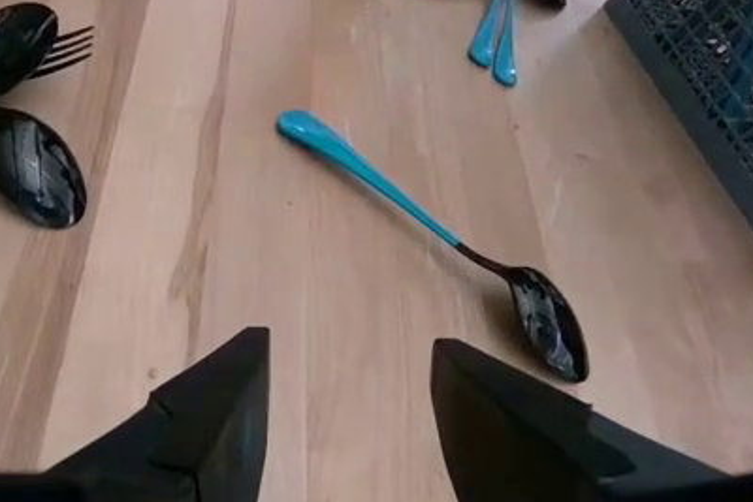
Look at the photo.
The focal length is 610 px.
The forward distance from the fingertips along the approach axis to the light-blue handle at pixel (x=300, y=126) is 212 mm.
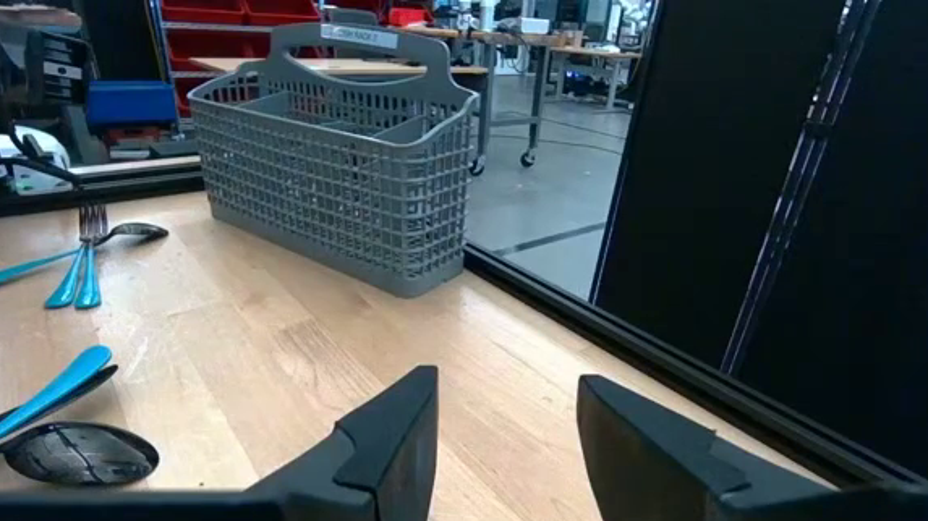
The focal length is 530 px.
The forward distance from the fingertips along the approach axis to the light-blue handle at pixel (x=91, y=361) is 179 mm.
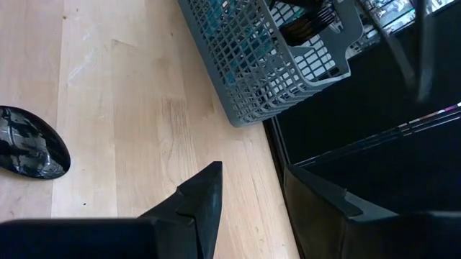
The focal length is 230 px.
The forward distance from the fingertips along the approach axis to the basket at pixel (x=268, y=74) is 216 mm.
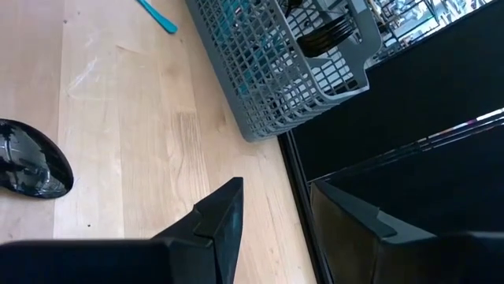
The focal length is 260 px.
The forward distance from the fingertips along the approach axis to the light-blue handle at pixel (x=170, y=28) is 278 mm.
